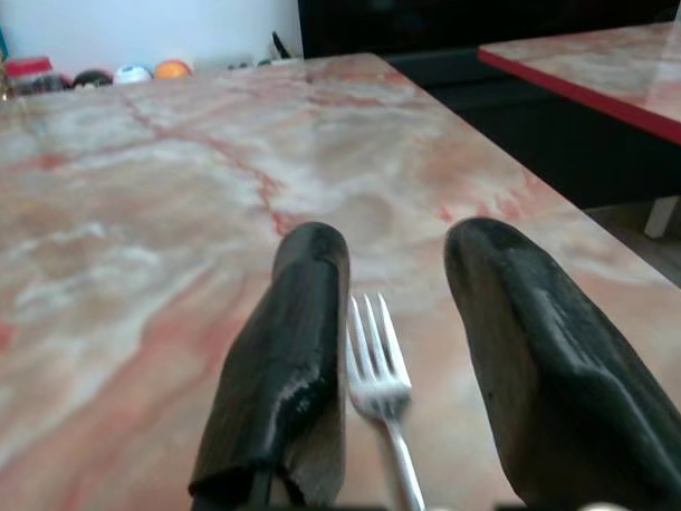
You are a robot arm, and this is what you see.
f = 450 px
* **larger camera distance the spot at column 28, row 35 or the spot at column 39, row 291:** spot at column 28, row 35
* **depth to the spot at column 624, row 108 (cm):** 36
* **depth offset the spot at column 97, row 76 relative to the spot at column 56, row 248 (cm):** 61
